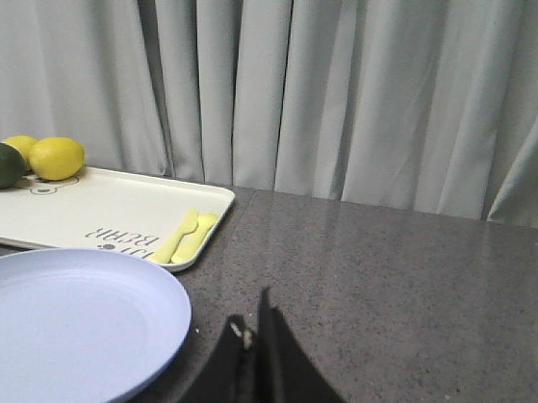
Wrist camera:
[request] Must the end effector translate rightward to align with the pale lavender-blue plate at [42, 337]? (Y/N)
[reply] N
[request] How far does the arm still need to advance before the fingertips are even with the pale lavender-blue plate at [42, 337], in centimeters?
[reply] 24.0 cm
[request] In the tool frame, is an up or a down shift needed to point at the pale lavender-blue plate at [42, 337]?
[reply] down
